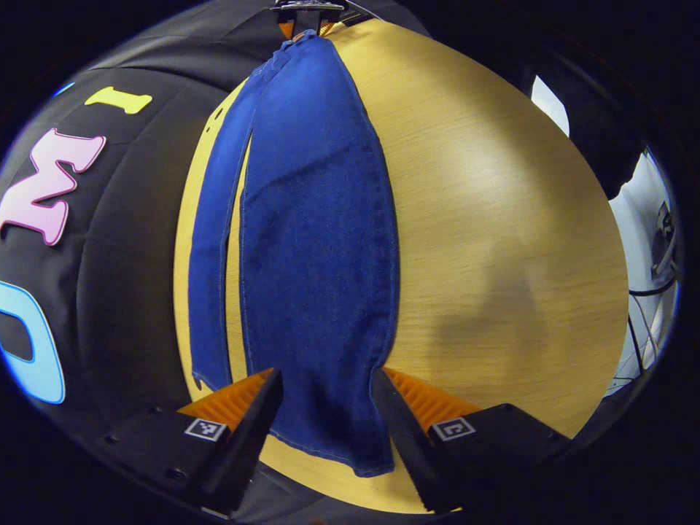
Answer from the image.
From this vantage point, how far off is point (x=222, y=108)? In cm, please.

Roughly 54.1 cm.

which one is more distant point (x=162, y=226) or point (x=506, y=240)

Point (x=162, y=226).

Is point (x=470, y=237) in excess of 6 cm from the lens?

Yep.

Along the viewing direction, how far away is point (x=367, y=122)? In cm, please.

Roughly 17.0 cm.

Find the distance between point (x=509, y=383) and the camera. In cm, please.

Roughly 9.3 cm.

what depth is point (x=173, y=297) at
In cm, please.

Roughly 47.7 cm.

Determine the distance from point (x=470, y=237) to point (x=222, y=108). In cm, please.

Roughly 87.5 cm.

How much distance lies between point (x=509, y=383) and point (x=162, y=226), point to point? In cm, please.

Roughly 73.8 cm.

